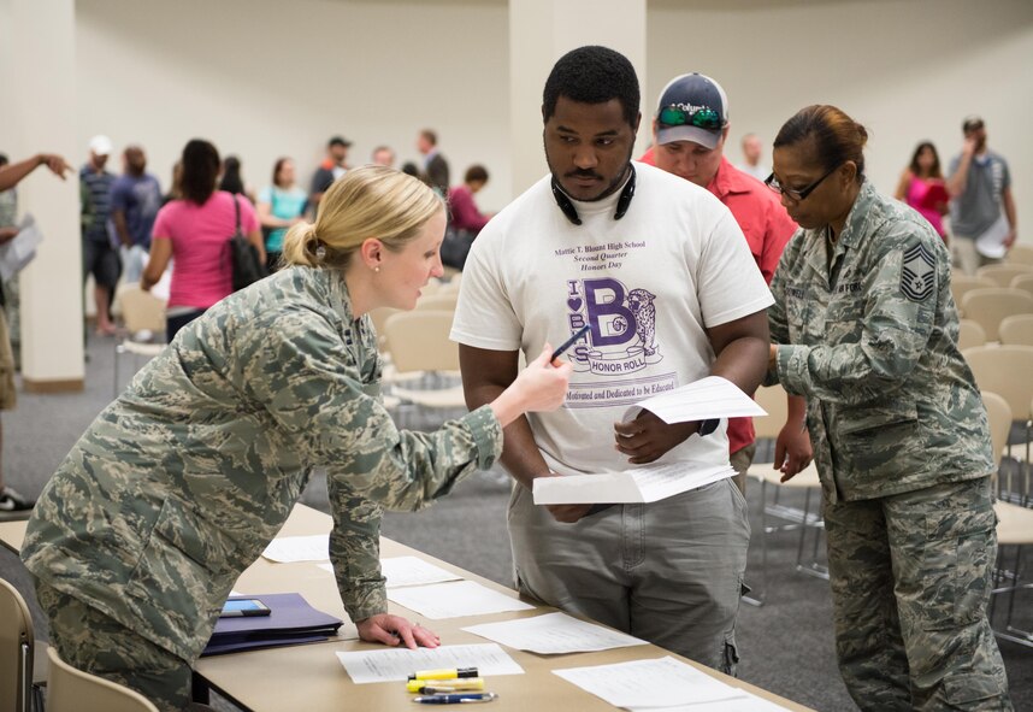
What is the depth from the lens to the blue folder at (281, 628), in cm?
224.4
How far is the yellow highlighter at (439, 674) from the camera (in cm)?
200.0
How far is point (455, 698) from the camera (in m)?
1.924
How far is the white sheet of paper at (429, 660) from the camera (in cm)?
211.1
